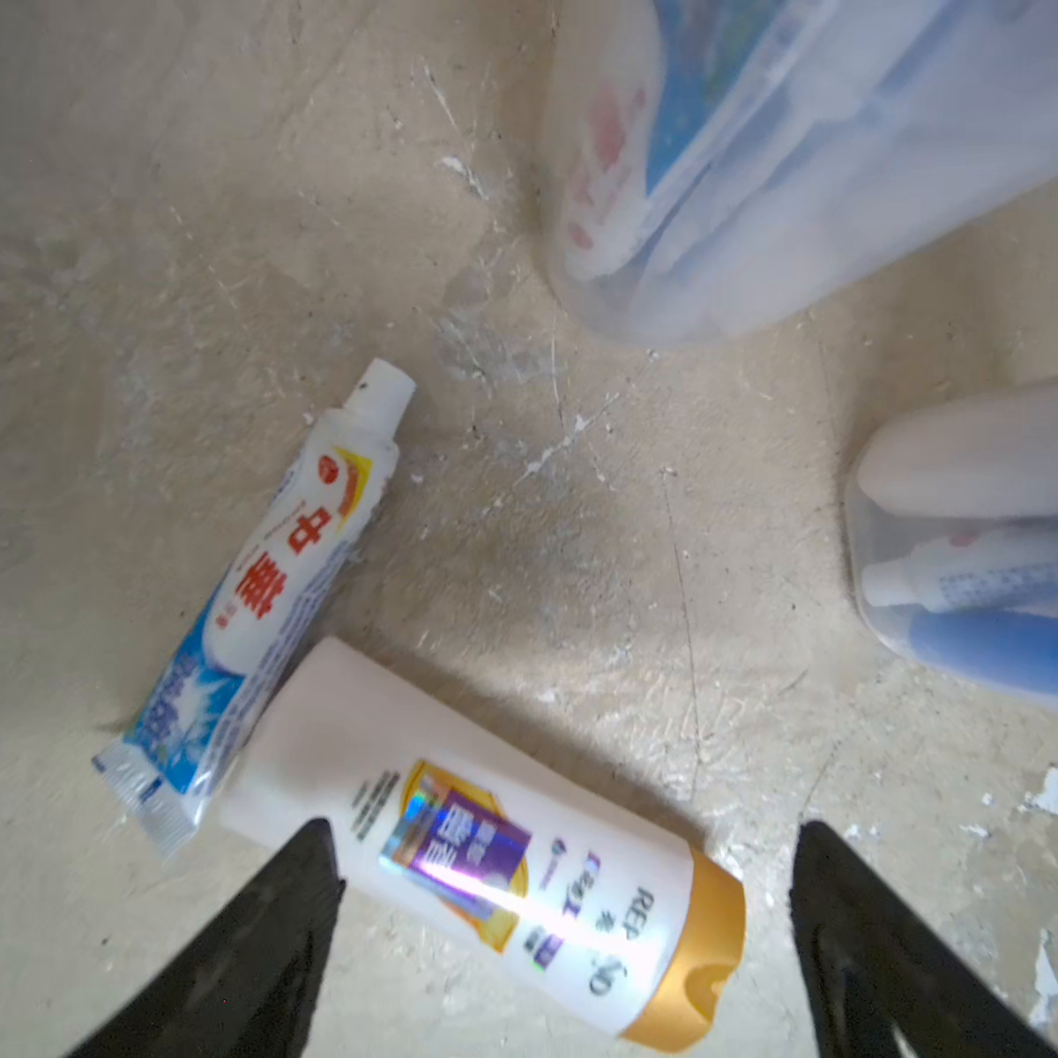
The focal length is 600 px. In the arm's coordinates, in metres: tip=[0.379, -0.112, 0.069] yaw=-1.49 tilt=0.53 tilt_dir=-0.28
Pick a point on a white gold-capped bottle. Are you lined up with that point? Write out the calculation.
White gold-capped bottle: pixel (484, 844)
Where the gripper would land: (529, 764)
Offset right in the image ≈ -0.011 m
Offset up in the image ≈ -0.012 m
Image right, in the arm's axes = (cos(yaw), sin(yaw)) = (cos(-1.49), sin(-1.49)) = (0.081, -0.997)
Image up, in the arm's axes = (-sin(yaw), cos(yaw)) = (0.997, 0.081)
Move = offset right * image right + offset up * image up = -0.011 * (0.081, -0.997) + (-0.012) * (0.997, 0.081) = (-0.013, 0.010) m
Goal = tip + move = (0.379, -0.112) + (-0.013, 0.010) = (0.366, -0.102) m
Distance to move = sqrt((-0.013)^2 + 0.010^2) = 0.016 m
Lined up (within 0.02 m)? 0.016 < 0.02, so yes
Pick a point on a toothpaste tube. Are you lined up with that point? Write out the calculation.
Toothpaste tube: pixel (264, 606)
Where the gripper would land: (529, 764)
Offset right in the image ≈ -0.055 m
Offset up in the image ≈ 0.036 m
Image right, in the arm's axes = (cos(yaw), sin(yaw)) = (cos(-1.49), sin(-1.49)) = (0.081, -0.997)
Image up, in the arm's axes = (-sin(yaw), cos(yaw)) = (0.997, 0.081)
Move = offset right * image right + offset up * image up = -0.055 * (0.081, -0.997) + 0.036 * (0.997, 0.081) = (0.031, 0.058) m
Goal = tip + move = (0.379, -0.112) + (0.031, 0.058) = (0.410, -0.054) m
Distance to move = sqrt(0.031^2 + 0.058^2) = 0.066 m
Lined up (within 0.02 m)? 0.066 >= 0.02, so no
